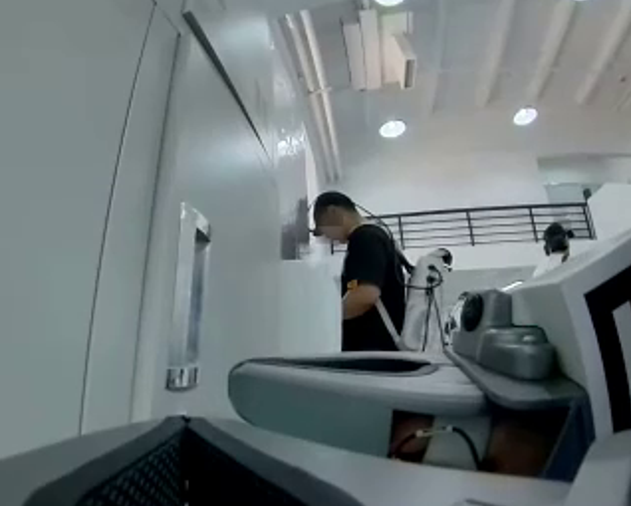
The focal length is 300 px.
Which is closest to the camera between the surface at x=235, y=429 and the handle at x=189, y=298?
the surface at x=235, y=429
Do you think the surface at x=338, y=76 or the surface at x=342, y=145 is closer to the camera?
the surface at x=338, y=76
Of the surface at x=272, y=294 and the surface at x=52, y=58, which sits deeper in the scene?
the surface at x=272, y=294
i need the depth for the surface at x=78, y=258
around 8.9 centimeters
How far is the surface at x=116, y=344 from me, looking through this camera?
around 10.6 centimeters
